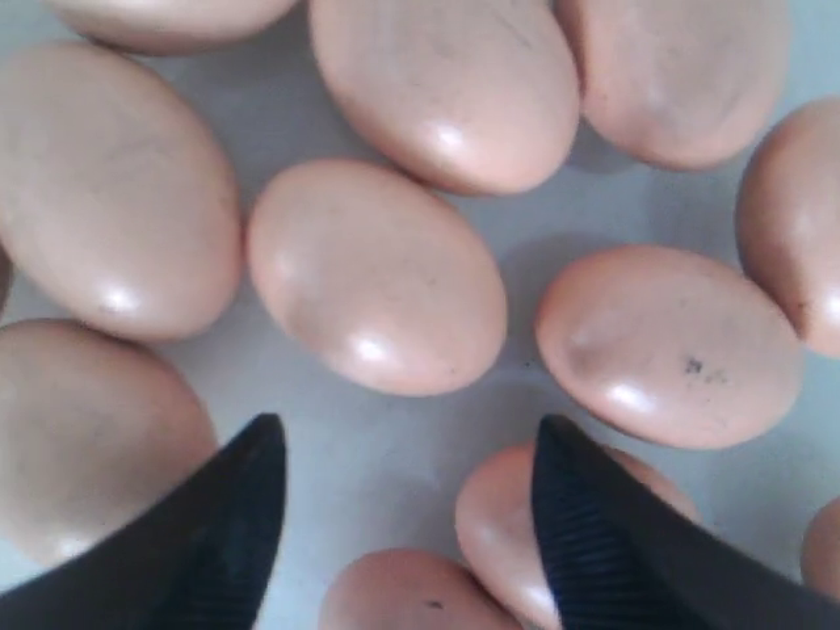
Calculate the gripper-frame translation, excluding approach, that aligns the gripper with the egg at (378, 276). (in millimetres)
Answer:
left 6, up 34
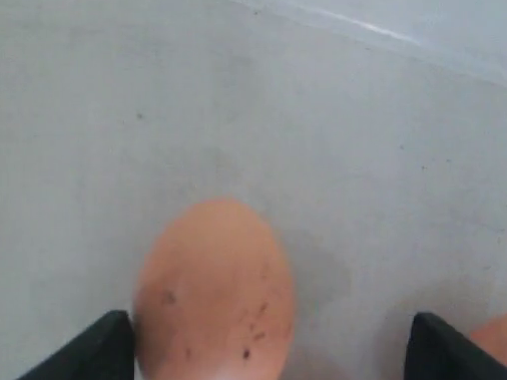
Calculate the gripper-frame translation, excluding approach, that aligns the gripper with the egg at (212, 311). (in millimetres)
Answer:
left 15, up 9
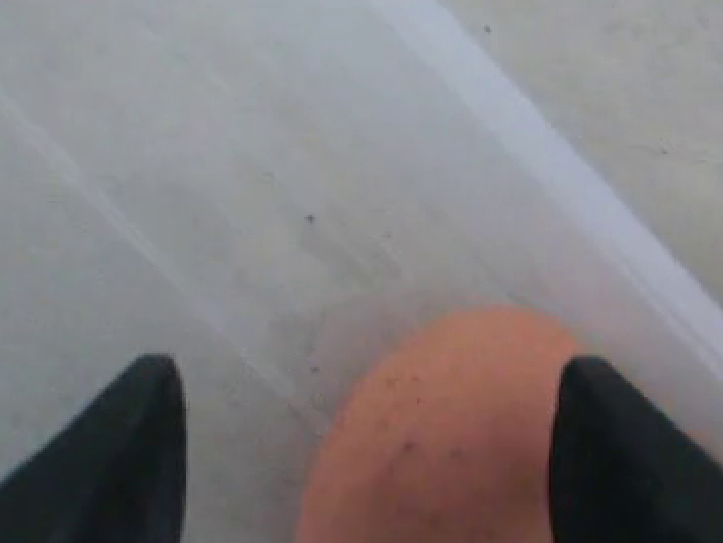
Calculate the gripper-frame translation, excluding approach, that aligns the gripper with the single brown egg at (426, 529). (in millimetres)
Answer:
right 6, down 16
